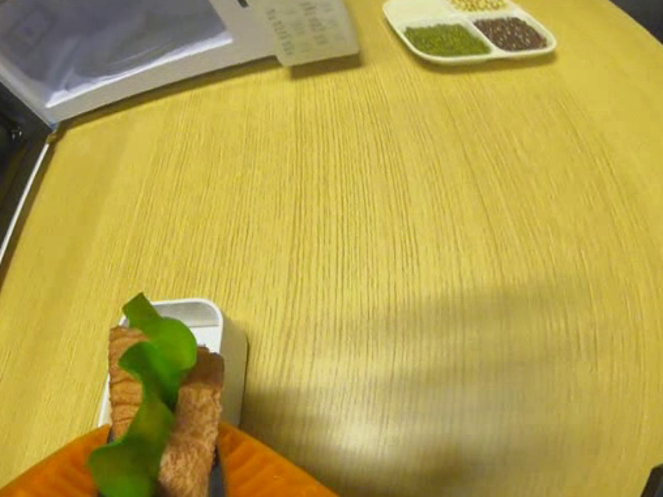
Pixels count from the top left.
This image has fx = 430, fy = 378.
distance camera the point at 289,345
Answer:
About 24.9 cm
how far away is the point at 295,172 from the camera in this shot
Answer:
About 31.8 cm
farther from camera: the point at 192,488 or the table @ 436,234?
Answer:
The table @ 436,234
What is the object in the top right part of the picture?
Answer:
It is a white divided dish with small grains or beans in its compartments.
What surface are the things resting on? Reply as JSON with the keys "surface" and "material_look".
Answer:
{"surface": "table", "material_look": "light yellowish wood grain"}
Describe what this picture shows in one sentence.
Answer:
An orange gripper holds brown bread-like pieces with a green leafy strip over a white container, with a microwave-like appliance and a divided dish of grains farther back.
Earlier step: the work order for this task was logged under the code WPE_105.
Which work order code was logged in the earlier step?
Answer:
WPE_105
